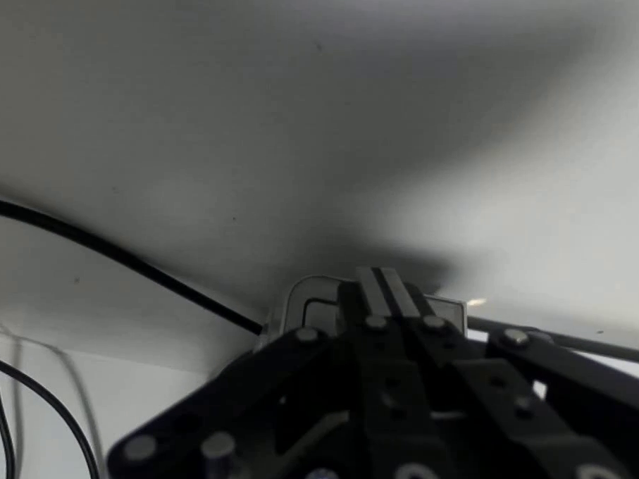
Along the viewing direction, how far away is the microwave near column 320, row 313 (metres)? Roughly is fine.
approximately 0.20 metres
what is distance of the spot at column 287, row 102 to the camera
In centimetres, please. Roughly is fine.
approximately 14 centimetres
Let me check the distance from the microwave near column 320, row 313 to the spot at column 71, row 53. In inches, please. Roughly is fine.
approximately 5 inches
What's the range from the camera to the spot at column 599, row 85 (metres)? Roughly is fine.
approximately 0.13 metres
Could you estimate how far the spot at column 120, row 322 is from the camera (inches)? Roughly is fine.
approximately 14 inches
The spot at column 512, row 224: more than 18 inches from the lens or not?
no
